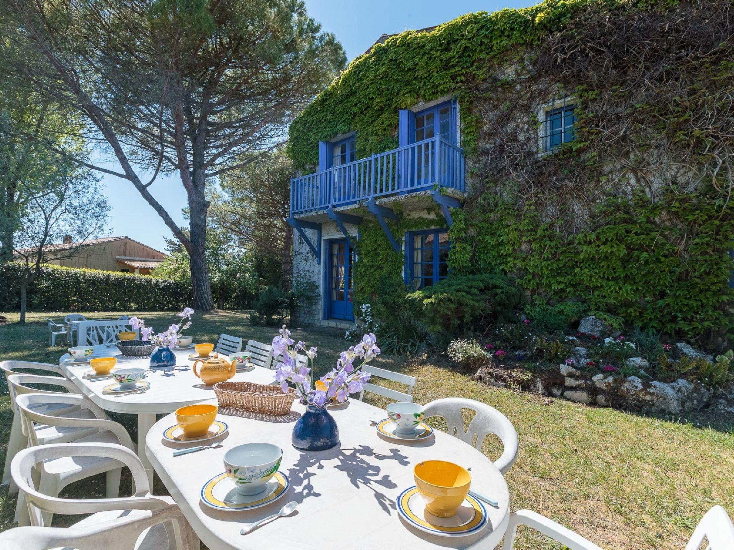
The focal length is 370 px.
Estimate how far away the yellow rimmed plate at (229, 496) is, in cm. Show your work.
Endpoints: (200, 493), (287, 490)
Real span ≈ 25.3 cm
Span in pixels = √((287 - 200)² + (493 - 490)²) = 87 px
Depth = focal length × real span / span in pixels = 370 × 25.3 / 87 = 107.6 cm
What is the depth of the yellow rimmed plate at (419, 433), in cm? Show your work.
Endpoints: (375, 427), (432, 434)
Real span ≈ 24.0 cm
Span in pixels = √((432 - 375)² + (434 - 427)²) = 57 px
Depth = focal length × real span / span in pixels = 370 × 24.0 / 57 = 155.8 cm
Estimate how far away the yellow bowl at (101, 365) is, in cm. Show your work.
Endpoints: (89, 363), (116, 361)
Real span ≈ 16.9 cm
Span in pixels = √((116 - 89)² + (363 - 361)²) = 27 px
Depth = focal length × real span / span in pixels = 370 × 16.9 / 27 = 231.6 cm
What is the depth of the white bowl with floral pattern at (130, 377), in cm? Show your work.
Endpoints: (112, 375), (144, 372)
Real span ≈ 18.5 cm
Span in pixels = √((144 - 112)² + (375 - 372)²) = 32 px
Depth = focal length × real span / span in pixels = 370 × 18.5 / 32 = 213.9 cm
